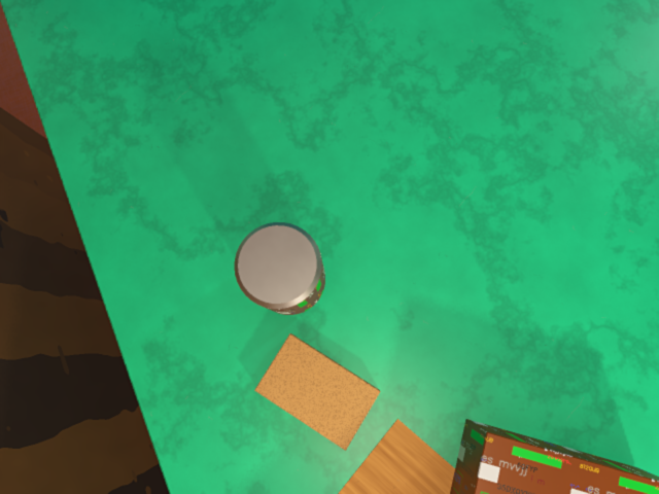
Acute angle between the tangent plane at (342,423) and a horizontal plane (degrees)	0
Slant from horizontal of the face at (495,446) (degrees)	0
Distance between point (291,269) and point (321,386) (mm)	138
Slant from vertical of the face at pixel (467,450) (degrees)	0
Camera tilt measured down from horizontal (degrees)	79
